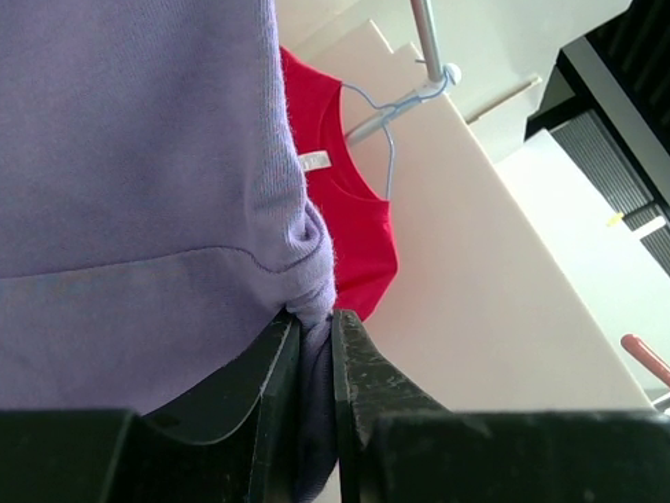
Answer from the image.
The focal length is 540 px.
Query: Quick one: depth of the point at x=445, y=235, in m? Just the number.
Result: 0.837
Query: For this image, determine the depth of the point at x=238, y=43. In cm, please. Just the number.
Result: 13.4
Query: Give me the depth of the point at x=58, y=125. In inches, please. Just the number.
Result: 5.7
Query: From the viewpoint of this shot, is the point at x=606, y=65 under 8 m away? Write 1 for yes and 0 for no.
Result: 1
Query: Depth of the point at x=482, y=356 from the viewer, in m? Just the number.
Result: 0.799
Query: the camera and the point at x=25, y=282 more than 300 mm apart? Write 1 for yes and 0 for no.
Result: 0
